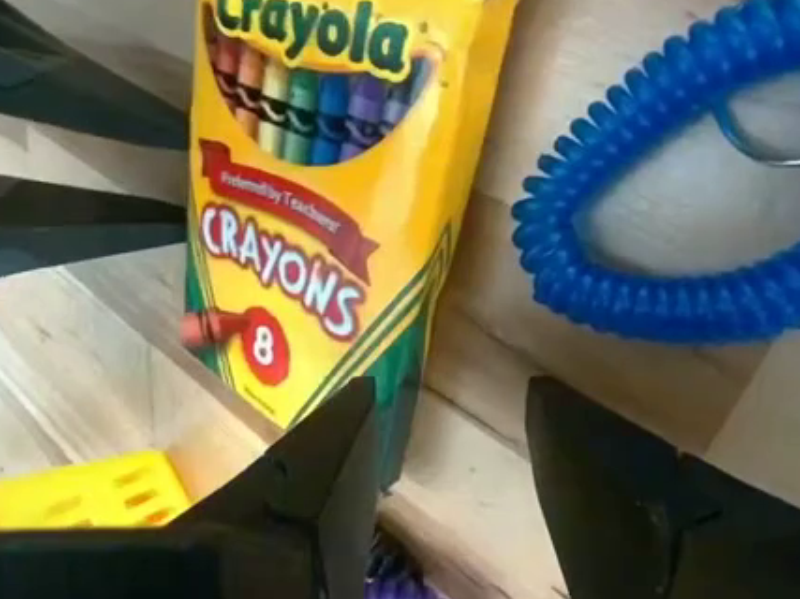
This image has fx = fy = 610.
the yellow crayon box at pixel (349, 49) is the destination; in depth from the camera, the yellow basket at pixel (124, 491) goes closer
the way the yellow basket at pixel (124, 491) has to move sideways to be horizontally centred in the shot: right.
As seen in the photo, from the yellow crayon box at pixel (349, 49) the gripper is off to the right.
